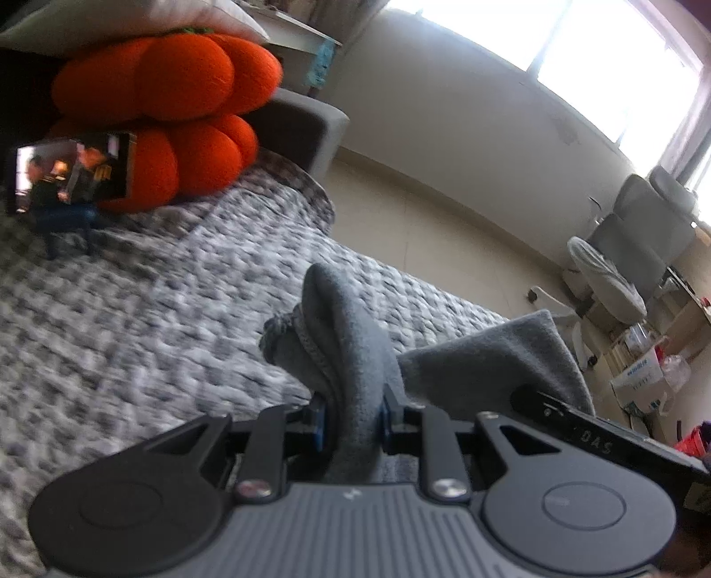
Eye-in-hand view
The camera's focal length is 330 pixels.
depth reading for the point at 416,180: 208.0 centimeters
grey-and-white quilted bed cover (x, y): 147,320
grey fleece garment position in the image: 351,338
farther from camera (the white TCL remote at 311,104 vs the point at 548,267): No white TCL remote in this image
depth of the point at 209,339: 27.7 centimeters
